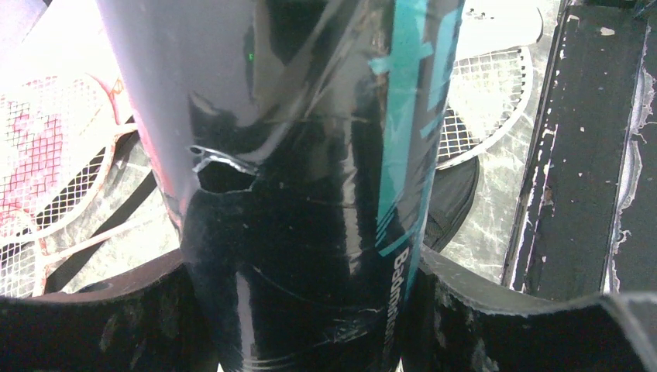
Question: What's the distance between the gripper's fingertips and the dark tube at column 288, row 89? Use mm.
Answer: Roughly 103 mm.

